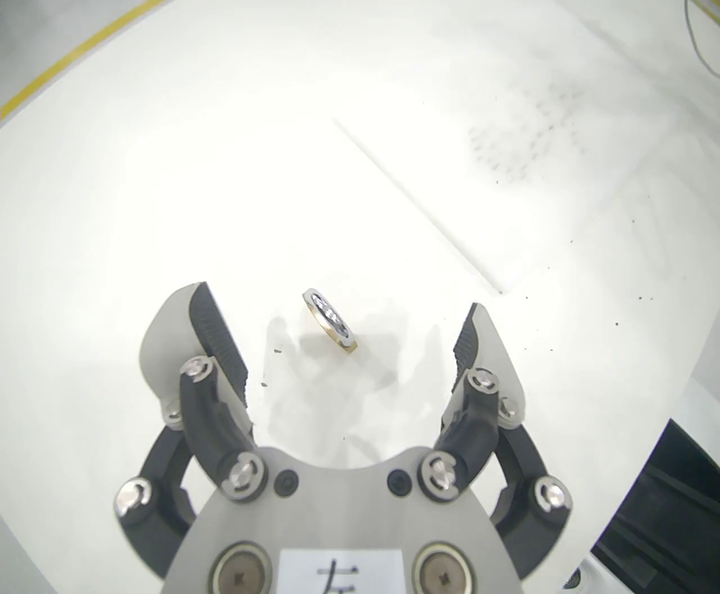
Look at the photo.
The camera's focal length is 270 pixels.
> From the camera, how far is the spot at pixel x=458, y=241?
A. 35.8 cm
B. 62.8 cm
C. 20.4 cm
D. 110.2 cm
C. 20.4 cm
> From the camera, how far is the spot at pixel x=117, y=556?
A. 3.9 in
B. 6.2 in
B. 6.2 in
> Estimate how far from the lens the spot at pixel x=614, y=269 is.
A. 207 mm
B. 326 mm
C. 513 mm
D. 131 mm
A. 207 mm
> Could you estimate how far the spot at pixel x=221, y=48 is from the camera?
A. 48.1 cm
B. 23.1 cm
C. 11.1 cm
B. 23.1 cm
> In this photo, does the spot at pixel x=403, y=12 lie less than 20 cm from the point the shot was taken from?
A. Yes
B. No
B. No
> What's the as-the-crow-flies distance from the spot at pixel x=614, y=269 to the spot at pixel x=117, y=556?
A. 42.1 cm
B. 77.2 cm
A. 42.1 cm
